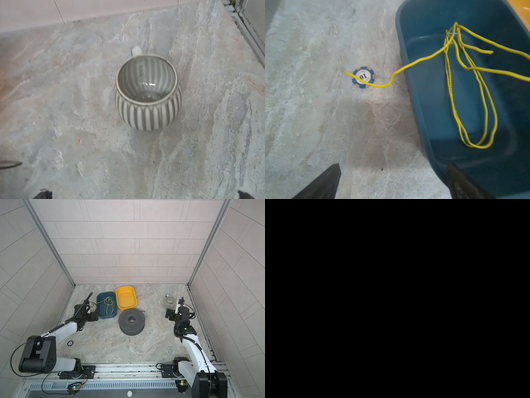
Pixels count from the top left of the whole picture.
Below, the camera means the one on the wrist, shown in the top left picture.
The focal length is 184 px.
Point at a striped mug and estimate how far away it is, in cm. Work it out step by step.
Pixel: (148, 117)
Opposite edges: (133, 127), (162, 56)
Span in pixels = sqrt((162 - 133)^2 + (127 - 56)^2) = 77 px
True span: about 10.5 cm
Distance = focal length * true span / span in pixels = 184 * 10.5 / 77 = 25.1 cm
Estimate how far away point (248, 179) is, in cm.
24.6
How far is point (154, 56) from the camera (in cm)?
27.4
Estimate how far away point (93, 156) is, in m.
0.28
